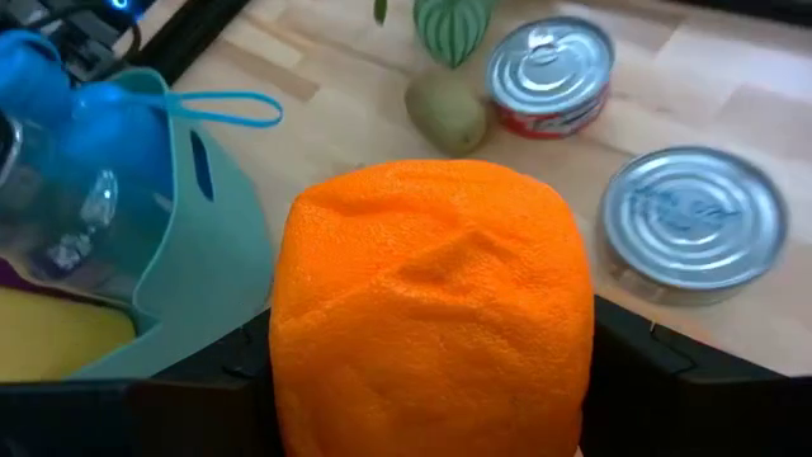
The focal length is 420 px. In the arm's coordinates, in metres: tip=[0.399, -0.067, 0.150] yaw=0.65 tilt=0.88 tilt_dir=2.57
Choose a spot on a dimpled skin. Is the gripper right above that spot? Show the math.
Dimpled skin: pixel (433, 316)
Spot straight below the gripper: (444, 296)
Error right in the image ~ 0.010 m (measured parallel to the ground, though from here the point appears left of the landing spot)
Error up in the image ~ -0.015 m
Image right, in the arm's axes = (cos(yaw), sin(yaw)) = (cos(0.65), sin(0.65)) = (0.796, 0.605)
Image up, in the arm's axes = (-sin(yaw), cos(yaw)) = (-0.605, 0.796)
Move = error right * image right + error up * image up = 0.010 * (0.796, 0.605) + (-0.015) * (-0.605, 0.796) = (0.017, -0.006) m
Target = tip + move = (0.399, -0.067) + (0.017, -0.006) = (0.416, -0.073) m
Length of the move = sqrt(0.017**2 + (-0.006)**2) = 0.018 m
Lined up (within 0.02 m)? 0.018 < 0.02, so yes
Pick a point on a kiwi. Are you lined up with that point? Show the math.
Kiwi: pixel (444, 107)
Spot straight below the gripper: (444, 296)
Error right in the image ~ -0.028 m
Error up in the image ~ 0.168 m
Image right, in the arm's axes = (cos(yaw), sin(yaw)) = (cos(0.65), sin(0.65)) = (0.796, 0.605)
Image up, in the arm's axes = (-sin(yaw), cos(yaw)) = (-0.605, 0.796)
Move = error right * image right + error up * image up = -0.028 * (0.796, 0.605) + 0.168 * (-0.605, 0.796) = (-0.124, 0.117) m
Target = tip + move = (0.399, -0.067) + (-0.124, 0.117) = (0.275, 0.050) m
Length of the move = sqrt((-0.124)**2 + 0.117**2) = 0.170 m
Lined up (within 0.02 m)? 0.170 >= 0.02, so no
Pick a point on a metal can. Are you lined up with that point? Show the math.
Metal can: pixel (551, 64)
Spot straight below the gripper: (444, 296)
Error right in the image ~ 0.045 m
Error up in the image ~ 0.195 m
Image right, in the arm's axes = (cos(yaw), sin(yaw)) = (cos(0.65), sin(0.65)) = (0.796, 0.605)
Image up, in the arm's axes = (-sin(yaw), cos(yaw)) = (-0.605, 0.796)
Move = error right * image right + error up * image up = 0.045 * (0.796, 0.605) + 0.195 * (-0.605, 0.796) = (-0.082, 0.182) m
Target = tip + move = (0.399, -0.067) + (-0.082, 0.182) = (0.317, 0.115) m
Length of the move = sqrt((-0.082)**2 + 0.182**2) = 0.200 m
Lined up (within 0.02 m)? 0.200 >= 0.02, so no
